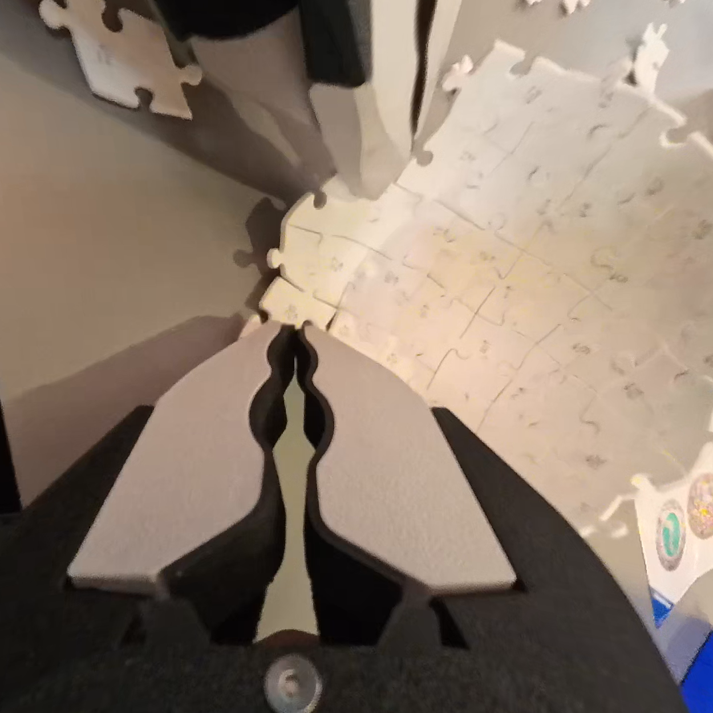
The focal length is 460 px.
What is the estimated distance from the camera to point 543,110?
0.471ft

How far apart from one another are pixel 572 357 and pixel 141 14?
0.543ft

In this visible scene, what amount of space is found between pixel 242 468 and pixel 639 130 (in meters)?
0.141

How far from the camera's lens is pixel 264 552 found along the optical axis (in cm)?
6.8

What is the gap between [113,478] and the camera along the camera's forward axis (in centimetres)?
7.2

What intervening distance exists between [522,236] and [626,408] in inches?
2.43

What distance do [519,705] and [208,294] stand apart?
121 millimetres

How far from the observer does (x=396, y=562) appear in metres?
0.066

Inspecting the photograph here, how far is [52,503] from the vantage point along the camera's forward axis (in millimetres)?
67

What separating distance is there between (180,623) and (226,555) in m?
0.011

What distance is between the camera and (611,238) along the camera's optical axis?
0.151 meters

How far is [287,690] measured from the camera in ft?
0.166

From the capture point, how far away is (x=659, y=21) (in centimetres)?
36.1

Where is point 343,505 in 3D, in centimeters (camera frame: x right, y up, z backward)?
(-0.3, -2.4, -7.4)

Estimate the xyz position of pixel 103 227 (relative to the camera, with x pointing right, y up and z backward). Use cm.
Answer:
(-7.0, 3.5, -11.9)

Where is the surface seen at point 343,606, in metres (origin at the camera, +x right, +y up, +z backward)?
(-0.003, -0.040, -0.073)

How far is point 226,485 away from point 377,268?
4.32 inches

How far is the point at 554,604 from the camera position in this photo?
6.4 cm
